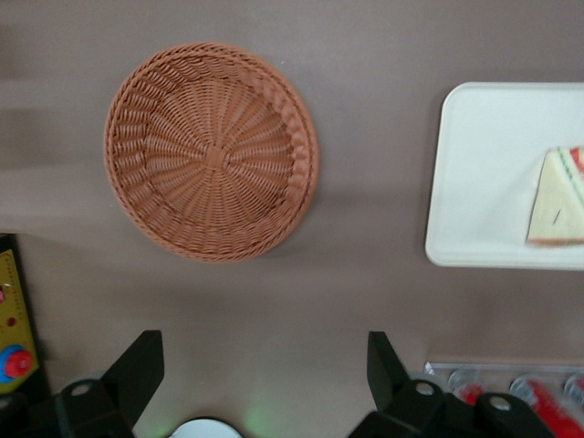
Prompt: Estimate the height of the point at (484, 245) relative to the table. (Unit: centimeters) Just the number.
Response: 0.0

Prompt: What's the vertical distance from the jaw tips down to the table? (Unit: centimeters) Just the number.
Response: 38.7

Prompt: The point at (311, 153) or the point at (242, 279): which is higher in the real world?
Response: point at (311, 153)

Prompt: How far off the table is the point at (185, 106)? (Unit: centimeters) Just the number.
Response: 1.7

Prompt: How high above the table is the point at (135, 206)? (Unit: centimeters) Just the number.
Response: 4.5

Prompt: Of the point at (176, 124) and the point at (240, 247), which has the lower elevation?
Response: point at (176, 124)

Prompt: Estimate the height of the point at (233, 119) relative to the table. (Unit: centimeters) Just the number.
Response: 2.2

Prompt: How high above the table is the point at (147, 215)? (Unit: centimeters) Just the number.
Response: 4.1

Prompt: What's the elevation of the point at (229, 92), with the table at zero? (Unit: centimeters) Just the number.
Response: 1.6

